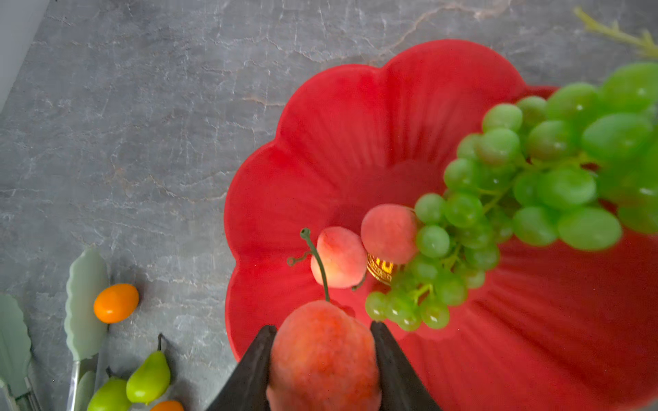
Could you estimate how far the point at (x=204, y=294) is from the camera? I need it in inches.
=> 8.6 inches
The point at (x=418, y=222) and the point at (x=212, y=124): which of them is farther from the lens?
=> the point at (x=212, y=124)
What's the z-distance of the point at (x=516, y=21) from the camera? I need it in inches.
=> 7.6 inches
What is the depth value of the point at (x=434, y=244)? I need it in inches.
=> 5.4 inches
